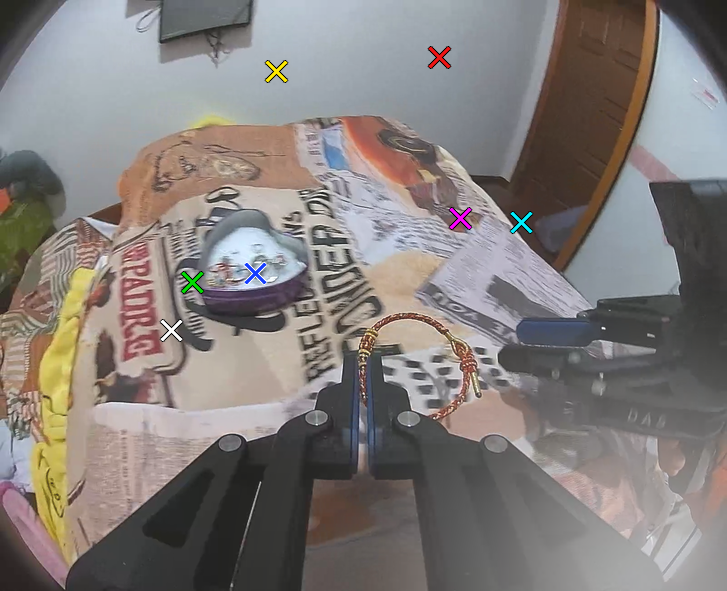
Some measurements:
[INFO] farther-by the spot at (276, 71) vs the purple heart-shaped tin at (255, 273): 69 cm
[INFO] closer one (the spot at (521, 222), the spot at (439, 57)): the spot at (439, 57)
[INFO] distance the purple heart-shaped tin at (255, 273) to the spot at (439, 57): 164 cm
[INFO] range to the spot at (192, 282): 23 cm
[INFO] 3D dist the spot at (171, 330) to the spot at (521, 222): 195 cm
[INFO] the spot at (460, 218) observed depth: 40 cm
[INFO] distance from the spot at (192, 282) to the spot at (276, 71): 123 cm
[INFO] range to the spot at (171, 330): 19 cm
